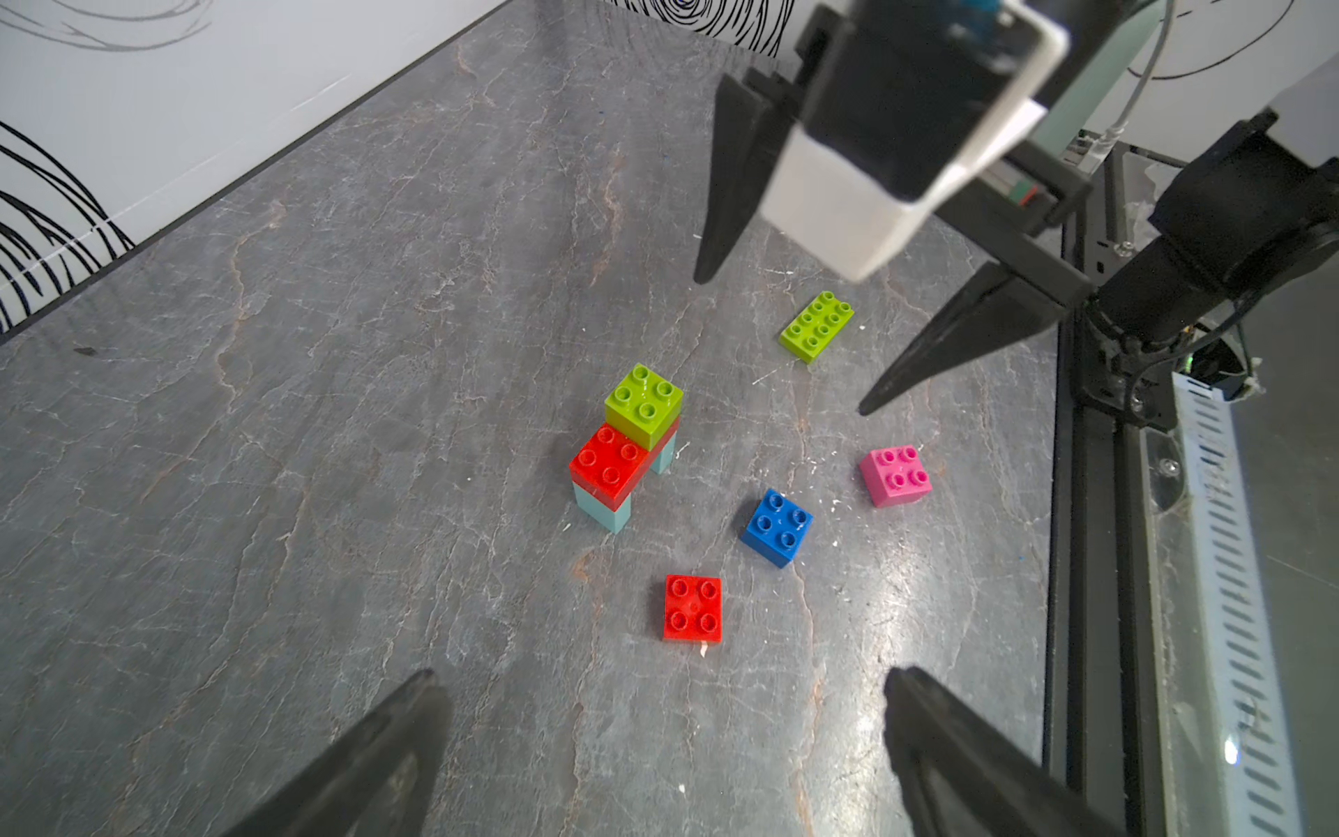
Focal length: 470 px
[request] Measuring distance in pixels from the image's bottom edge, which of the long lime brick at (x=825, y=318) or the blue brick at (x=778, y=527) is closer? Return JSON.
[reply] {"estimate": "the blue brick"}
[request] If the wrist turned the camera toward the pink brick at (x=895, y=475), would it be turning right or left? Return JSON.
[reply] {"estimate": "right"}
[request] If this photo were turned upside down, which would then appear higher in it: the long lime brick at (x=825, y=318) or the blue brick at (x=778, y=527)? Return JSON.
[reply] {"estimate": "the blue brick"}
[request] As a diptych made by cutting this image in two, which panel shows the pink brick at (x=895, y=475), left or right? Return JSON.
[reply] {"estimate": "right"}
